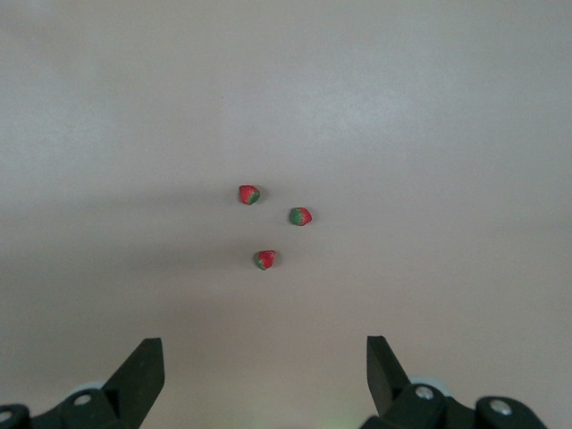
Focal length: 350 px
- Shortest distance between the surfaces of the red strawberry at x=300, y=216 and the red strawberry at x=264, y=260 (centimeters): 6.2
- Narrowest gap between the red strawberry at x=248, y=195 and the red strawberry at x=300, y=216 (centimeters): 6.0
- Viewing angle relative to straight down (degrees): 12
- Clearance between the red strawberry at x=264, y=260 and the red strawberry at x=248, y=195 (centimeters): 8.6
